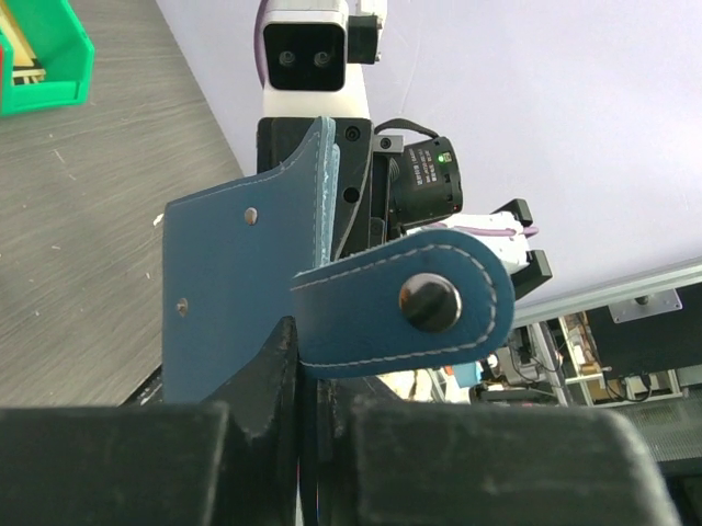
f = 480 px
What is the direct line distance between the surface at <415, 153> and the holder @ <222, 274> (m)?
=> About 0.198 m, straight-line.
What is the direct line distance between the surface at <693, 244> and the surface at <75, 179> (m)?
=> About 0.902 m, straight-line.
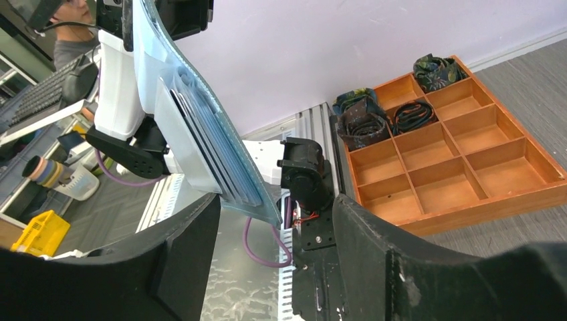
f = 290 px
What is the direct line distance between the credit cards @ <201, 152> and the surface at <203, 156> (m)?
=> About 0.002 m, straight-line.
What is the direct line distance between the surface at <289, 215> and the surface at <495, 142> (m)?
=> About 0.377 m, straight-line.
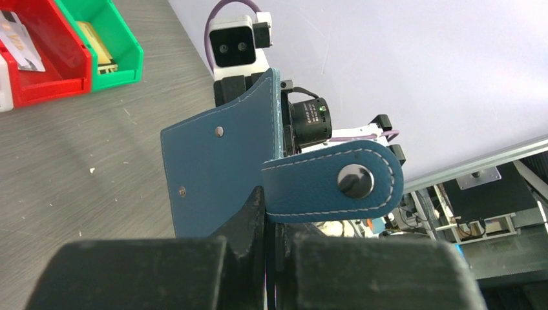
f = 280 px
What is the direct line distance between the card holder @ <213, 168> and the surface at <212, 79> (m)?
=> About 0.772 m, straight-line.
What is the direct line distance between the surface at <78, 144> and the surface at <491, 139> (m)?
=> About 0.944 m, straight-line.
